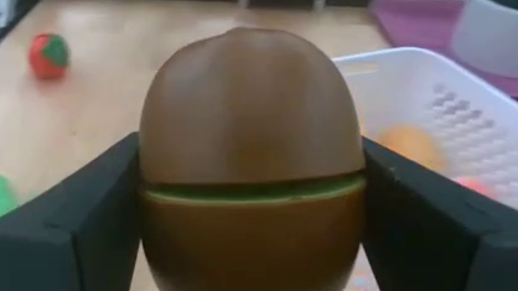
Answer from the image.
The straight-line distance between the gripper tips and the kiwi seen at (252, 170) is 3.3 centimetres.
